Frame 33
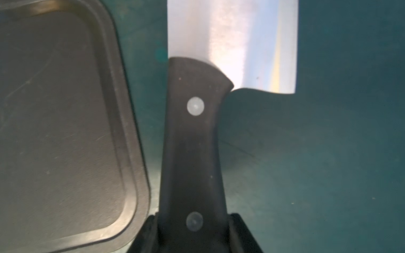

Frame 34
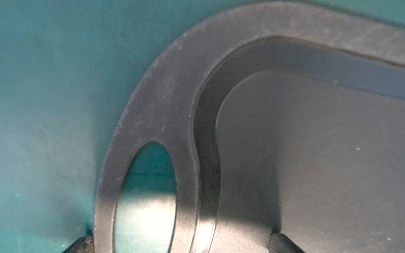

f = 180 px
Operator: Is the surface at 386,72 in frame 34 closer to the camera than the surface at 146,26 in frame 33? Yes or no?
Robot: Yes
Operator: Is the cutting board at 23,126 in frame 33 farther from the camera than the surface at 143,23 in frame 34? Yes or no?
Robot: Yes
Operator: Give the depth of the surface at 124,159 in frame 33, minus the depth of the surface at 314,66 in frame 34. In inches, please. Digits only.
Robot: 2.8
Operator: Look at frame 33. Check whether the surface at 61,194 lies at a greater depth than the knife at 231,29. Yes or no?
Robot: Yes
